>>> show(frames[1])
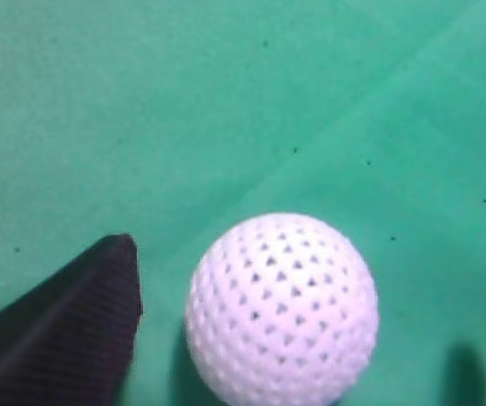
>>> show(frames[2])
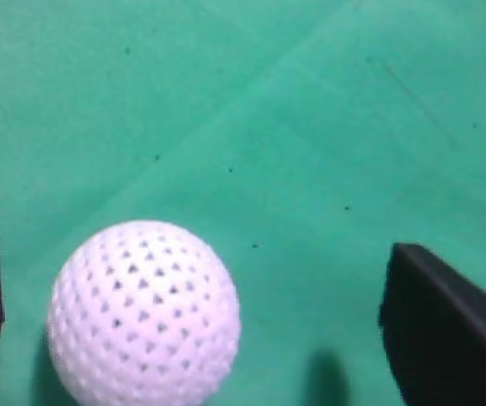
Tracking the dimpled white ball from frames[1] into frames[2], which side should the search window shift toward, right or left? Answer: left
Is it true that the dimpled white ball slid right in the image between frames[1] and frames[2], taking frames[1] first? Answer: no
